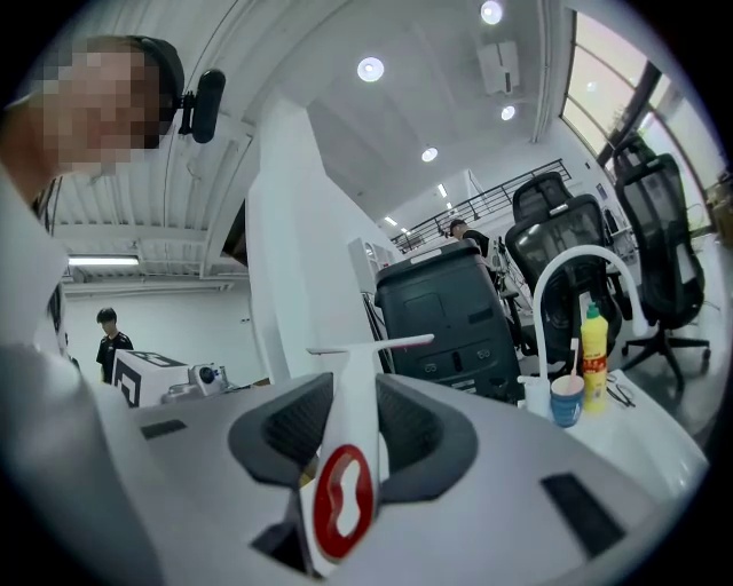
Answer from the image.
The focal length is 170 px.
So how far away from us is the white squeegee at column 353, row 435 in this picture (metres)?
0.09 m

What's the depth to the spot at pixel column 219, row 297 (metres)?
3.10 m

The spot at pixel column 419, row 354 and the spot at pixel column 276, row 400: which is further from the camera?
The spot at pixel column 419, row 354

